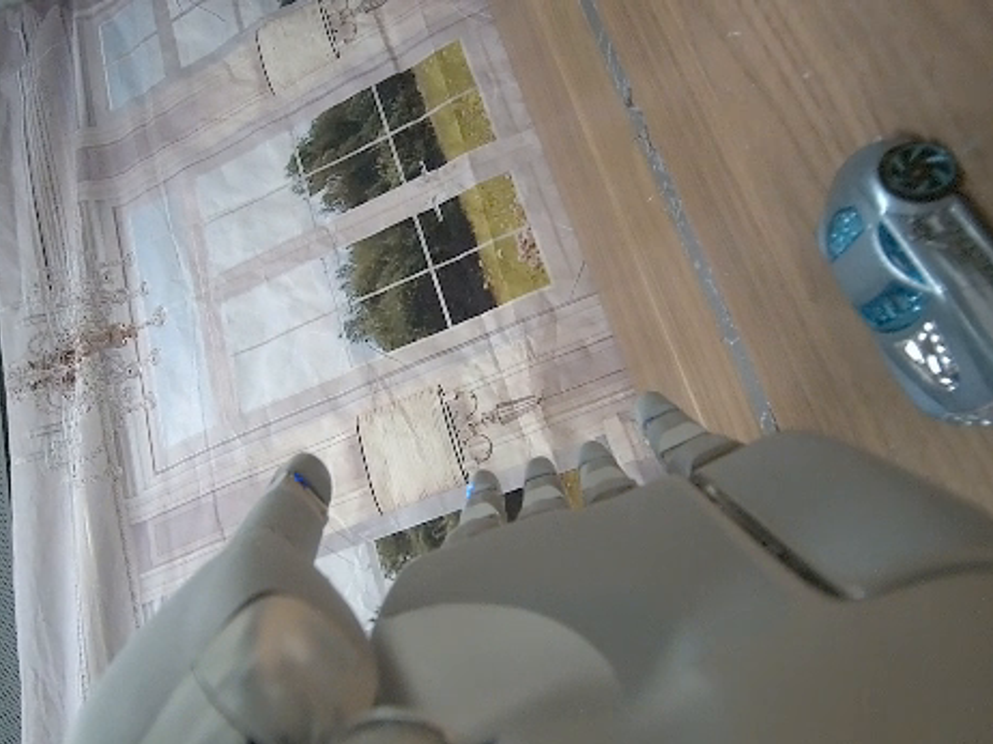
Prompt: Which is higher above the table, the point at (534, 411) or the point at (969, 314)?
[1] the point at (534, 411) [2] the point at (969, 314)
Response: 1

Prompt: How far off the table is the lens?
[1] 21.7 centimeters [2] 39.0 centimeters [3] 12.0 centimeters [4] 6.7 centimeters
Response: 3

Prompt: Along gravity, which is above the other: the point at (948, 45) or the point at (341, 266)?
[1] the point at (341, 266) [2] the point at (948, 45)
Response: 1

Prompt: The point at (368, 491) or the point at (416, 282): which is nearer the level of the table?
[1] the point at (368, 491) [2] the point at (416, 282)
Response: 2

